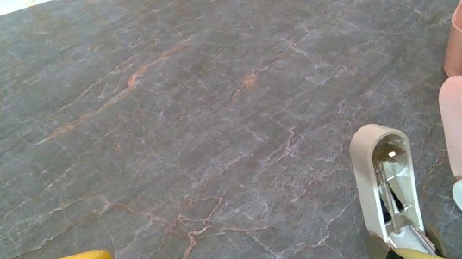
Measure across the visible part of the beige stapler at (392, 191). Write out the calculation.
Real span ≈ 2.6 cm
Edges: (359, 200), (415, 186)
Span in pixels = √((415 − 359)² + (200 − 186)²) = 58 px
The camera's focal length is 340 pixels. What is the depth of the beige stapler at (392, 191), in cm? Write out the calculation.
Depth = focal length × real span ÷ span in pixels = 340 × 2.6 ÷ 58 = 15.2 cm
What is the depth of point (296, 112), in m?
0.27
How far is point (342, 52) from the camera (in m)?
0.31
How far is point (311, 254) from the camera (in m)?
0.19
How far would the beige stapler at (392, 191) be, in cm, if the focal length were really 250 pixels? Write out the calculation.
Depth = focal length × real span ÷ span in pixels = 250 × 2.6 ÷ 58 = 11.2 cm
